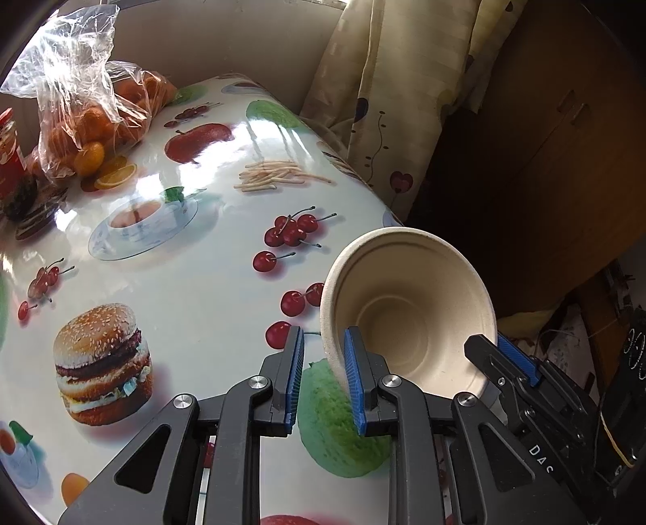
1. For the spot at column 309, row 468 and the spot at column 490, row 309, whose distance to the camera is larger?
spot at column 490, row 309
2. the camera and the spot at column 492, row 110 less than 100 cm apart? Answer yes or no.
yes
3. Does the spot at column 466, row 140 fall at a range of less than 88 cm from the camera? Answer yes or no.
yes
